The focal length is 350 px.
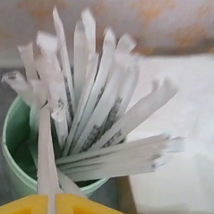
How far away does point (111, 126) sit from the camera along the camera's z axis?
30.7 cm

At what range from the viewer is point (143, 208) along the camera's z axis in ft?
1.294

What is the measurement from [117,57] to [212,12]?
0.261 metres

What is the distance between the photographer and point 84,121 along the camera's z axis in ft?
1.049

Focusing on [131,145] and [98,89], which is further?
[98,89]

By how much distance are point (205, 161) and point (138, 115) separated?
0.611ft

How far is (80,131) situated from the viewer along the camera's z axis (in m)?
0.325

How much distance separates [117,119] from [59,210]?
0.737 ft

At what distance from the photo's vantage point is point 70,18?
44.9cm

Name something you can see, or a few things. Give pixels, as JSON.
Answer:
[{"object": "pale green cup", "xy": [18, 155]}]

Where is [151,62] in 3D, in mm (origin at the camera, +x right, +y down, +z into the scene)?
(58, -61, 487)

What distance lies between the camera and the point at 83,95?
0.984 ft

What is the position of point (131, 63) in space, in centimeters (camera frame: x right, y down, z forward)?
(1.8, -3.3, 27.6)

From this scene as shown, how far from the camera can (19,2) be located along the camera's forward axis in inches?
16.10

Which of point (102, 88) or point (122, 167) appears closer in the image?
point (122, 167)

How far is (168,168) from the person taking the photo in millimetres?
428
